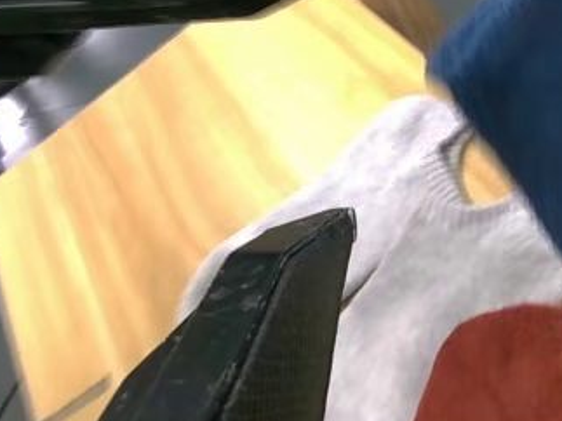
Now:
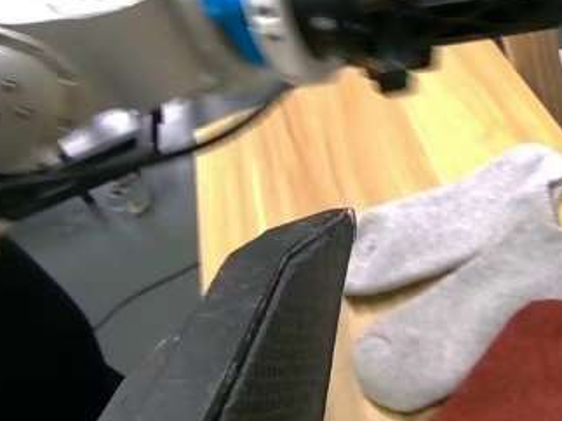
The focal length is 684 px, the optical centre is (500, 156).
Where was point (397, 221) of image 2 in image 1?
hidden
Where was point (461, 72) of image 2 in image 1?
[296, 21]
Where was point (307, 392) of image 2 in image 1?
on the gripper
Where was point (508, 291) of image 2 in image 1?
[426, 312]
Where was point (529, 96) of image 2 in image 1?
[387, 33]
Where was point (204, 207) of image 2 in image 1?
[9, 298]
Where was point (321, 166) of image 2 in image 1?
[147, 199]
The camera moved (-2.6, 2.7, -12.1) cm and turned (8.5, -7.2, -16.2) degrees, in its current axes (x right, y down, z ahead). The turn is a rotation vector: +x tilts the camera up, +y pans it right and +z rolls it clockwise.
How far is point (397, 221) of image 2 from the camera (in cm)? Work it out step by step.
Same point in image 1: hidden, so can't triangulate
Depth ≈ 48.8 cm
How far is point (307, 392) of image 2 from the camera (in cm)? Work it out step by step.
Same point in image 1: it moves with the camera, so can't triangulate
Depth ≈ 8.2 cm
